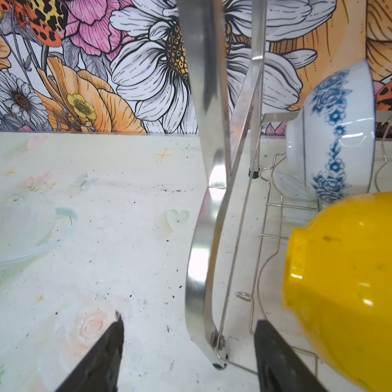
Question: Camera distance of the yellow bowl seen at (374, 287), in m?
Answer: 0.096m

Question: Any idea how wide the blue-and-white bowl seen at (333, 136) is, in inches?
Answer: 2.5in

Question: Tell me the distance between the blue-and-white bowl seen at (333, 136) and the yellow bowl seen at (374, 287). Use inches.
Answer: 4.2in

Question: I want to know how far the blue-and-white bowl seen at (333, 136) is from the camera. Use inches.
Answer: 6.3in

